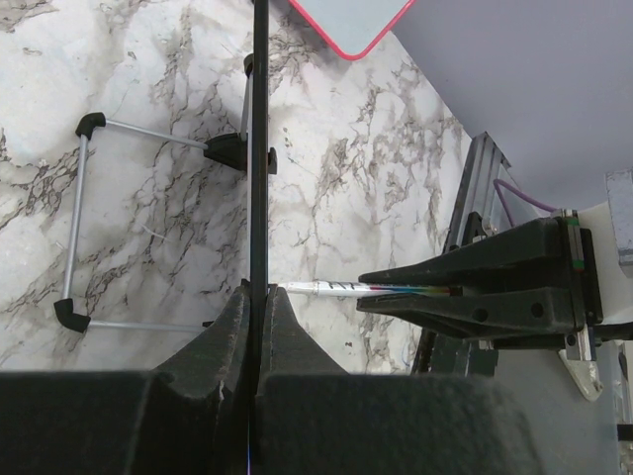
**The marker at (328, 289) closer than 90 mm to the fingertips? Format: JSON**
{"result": false}

